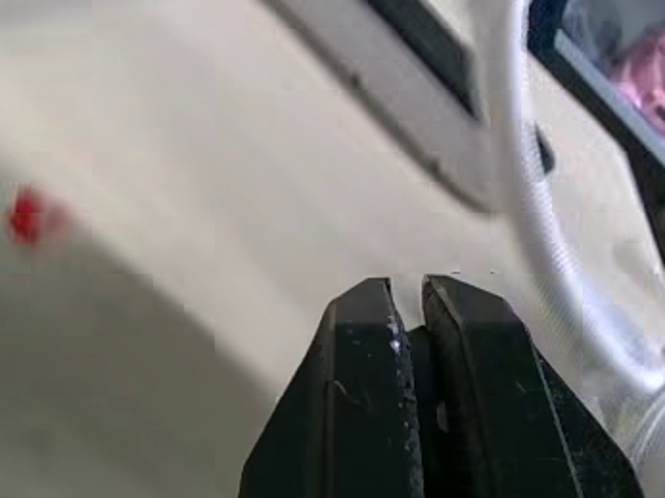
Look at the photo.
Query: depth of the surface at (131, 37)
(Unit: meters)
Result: About 0.206 m.
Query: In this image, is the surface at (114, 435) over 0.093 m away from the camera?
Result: Yep
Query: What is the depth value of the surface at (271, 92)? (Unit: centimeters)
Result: About 24.7 cm.
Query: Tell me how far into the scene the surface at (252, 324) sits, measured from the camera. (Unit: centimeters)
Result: Roughly 16.5 cm from the viewpoint.
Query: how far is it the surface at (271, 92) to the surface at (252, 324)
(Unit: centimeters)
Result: Close to 10.6 cm.
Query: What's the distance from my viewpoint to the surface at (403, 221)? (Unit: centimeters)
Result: I'd estimate 25.7 cm.
